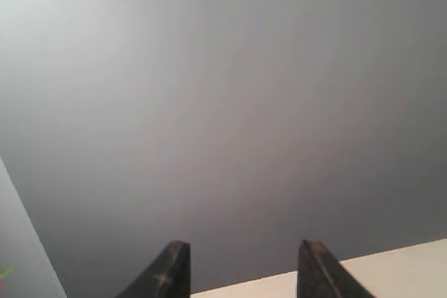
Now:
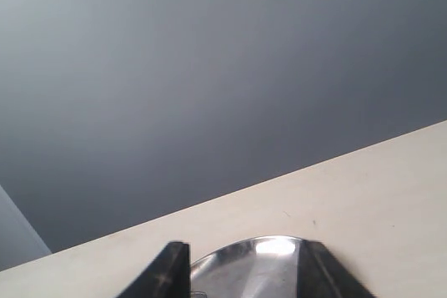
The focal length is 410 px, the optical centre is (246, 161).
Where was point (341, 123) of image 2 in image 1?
[382, 218]
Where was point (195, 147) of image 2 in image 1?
[233, 226]
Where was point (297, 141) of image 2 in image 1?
[336, 232]
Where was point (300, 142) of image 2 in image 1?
[339, 233]
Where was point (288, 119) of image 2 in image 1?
[329, 209]
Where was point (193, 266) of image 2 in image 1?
out of view
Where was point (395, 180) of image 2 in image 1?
[440, 288]
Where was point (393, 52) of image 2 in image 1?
[438, 155]
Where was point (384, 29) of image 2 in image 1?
[429, 133]
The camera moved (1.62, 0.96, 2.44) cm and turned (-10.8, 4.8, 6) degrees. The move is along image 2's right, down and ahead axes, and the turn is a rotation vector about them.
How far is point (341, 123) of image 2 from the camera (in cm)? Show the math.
In image 1: (382, 218)
Lens distortion: small
Corrected for the turn = (382, 218) rotated by (10.8, -4.8, -6) degrees = (345, 128)
Parallax in y = 128 − 123 = 5 px, too small to triangulate
Estimated depth ≈ 100.0 cm
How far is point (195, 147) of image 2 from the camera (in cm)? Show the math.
In image 1: (233, 226)
Lens distortion: small
Corrected for the turn = (233, 226) rotated by (10.8, -4.8, -6) degrees = (202, 151)
Parallax in x = 202 − 195 = 7 px, too small to triangulate
Estimated depth ≈ 108.0 cm
